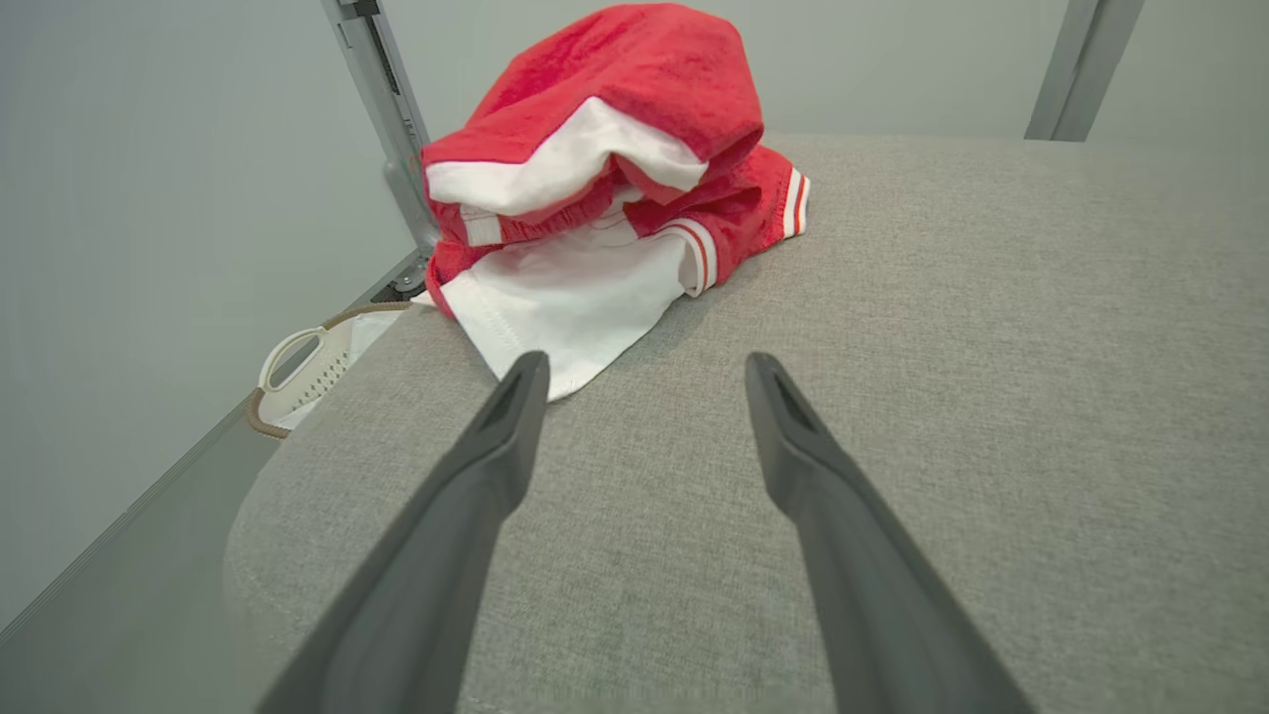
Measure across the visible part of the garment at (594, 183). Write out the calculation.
True size: about 15.3 cm
Edge pixels: (510, 63), (674, 298)
Size in the image = sqrt((674 - 510)^2 + (298 - 63)^2) = 287 px
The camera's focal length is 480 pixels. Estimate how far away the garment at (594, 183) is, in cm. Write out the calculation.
Depth = focal length * true size / size in the image = 480 * 15.3 / 287 = 25.6 cm
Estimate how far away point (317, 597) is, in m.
0.180
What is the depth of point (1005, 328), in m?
0.218
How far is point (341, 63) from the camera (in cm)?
77.6
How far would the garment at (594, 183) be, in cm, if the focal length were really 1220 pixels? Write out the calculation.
Depth = focal length * true size / size in the image = 1220 * 15.3 / 287 = 65.0 cm
